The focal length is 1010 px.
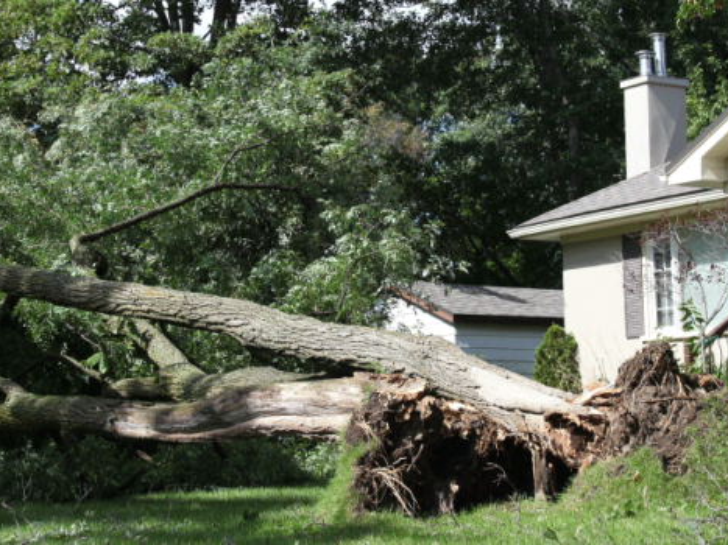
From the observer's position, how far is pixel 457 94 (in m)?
26.5

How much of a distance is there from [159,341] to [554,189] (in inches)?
763

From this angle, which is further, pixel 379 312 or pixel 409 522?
pixel 379 312

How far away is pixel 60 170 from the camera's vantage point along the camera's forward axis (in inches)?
476

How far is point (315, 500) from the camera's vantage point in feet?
23.1

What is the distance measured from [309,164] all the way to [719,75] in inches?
525

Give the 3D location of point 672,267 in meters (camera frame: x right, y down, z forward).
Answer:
(3.99, -0.07, 13.11)

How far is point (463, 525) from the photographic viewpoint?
528cm

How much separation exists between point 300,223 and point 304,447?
428cm

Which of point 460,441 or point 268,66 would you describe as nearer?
point 460,441

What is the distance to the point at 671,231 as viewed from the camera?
1192 centimetres

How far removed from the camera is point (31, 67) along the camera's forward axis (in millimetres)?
19213

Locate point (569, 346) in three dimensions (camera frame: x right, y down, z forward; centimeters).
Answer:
(292, 105, 1436)

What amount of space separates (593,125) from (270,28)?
953 cm

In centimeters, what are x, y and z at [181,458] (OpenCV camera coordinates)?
(-156, 159, 868)

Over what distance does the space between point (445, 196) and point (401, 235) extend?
1494cm

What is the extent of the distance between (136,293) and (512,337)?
11646mm

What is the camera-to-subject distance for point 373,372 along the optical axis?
253 inches

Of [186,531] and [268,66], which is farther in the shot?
[268,66]

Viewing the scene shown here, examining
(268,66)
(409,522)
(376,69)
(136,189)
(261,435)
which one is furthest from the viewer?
(376,69)

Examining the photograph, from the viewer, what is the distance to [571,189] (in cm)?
2507

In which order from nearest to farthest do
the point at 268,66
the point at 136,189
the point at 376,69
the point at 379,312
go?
the point at 136,189 → the point at 379,312 → the point at 268,66 → the point at 376,69

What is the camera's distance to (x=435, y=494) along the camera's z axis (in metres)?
5.83
